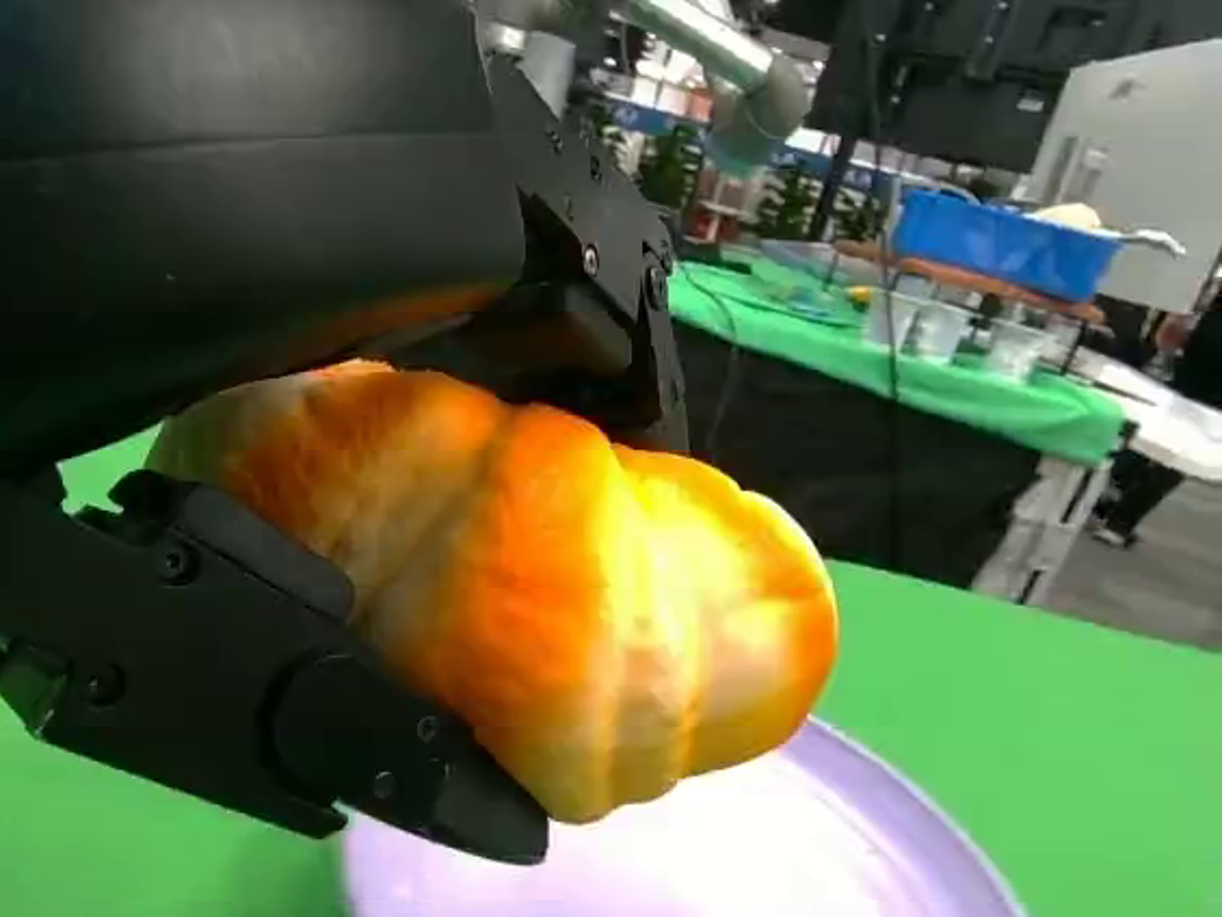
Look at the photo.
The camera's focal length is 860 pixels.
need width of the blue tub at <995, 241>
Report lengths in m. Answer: Roughly 0.075 metres.
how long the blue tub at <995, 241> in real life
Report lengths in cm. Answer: Roughly 24.0 centimetres.
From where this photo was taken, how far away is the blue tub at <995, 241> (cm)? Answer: Roughly 97.5 centimetres.
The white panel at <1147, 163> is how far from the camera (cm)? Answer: Roughly 129.6 centimetres.
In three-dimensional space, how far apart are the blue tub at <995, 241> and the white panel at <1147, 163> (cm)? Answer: Roughly 56.8 centimetres.
